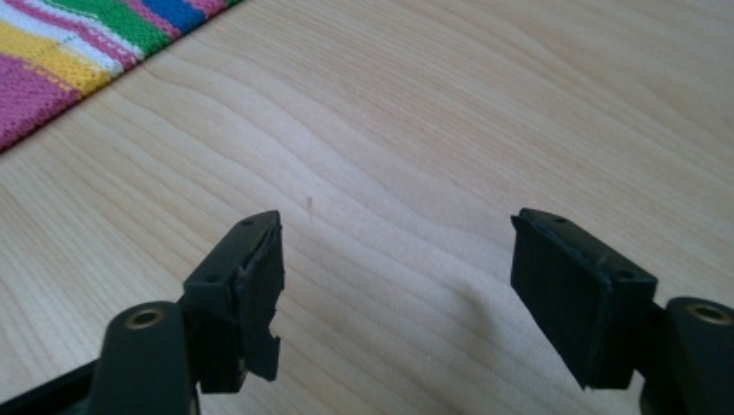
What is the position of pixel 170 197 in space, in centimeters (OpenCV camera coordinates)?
(-7.2, -0.3, 13.8)

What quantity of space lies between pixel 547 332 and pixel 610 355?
1.6cm

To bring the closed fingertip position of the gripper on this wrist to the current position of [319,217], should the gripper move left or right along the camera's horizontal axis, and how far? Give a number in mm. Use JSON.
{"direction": "left", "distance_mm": 26}

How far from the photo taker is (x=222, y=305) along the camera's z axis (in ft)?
0.206

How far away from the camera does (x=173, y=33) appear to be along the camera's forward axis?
0.175 m

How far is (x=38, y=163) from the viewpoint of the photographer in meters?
0.144

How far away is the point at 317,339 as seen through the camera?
0.117 meters

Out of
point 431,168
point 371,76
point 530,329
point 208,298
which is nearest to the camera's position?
point 208,298

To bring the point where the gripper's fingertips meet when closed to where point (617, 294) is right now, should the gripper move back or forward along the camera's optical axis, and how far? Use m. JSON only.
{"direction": "back", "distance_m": 0.049}

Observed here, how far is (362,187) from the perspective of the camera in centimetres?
14.2

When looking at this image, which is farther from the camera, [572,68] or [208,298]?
[572,68]

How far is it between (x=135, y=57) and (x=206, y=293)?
15.2cm

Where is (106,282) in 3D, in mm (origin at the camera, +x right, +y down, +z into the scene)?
(-86, 25, 124)

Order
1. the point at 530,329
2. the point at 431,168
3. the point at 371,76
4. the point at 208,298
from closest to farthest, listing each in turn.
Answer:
the point at 208,298 < the point at 530,329 < the point at 431,168 < the point at 371,76

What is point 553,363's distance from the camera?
115mm

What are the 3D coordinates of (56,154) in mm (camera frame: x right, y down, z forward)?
(-122, -21, 146)

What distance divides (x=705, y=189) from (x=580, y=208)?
0.052 metres

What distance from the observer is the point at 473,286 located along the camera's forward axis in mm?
125

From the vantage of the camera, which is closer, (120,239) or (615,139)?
(120,239)

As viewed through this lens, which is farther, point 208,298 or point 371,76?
point 371,76

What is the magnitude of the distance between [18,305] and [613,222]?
0.205 meters

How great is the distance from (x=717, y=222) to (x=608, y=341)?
0.115 meters

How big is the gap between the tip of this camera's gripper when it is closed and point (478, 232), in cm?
3.8

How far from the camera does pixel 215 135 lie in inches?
5.97

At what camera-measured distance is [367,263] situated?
0.421 feet

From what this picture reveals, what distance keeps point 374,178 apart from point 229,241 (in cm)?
7.5

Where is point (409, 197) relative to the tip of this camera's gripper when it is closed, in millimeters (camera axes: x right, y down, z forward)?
(7, -10, 28)
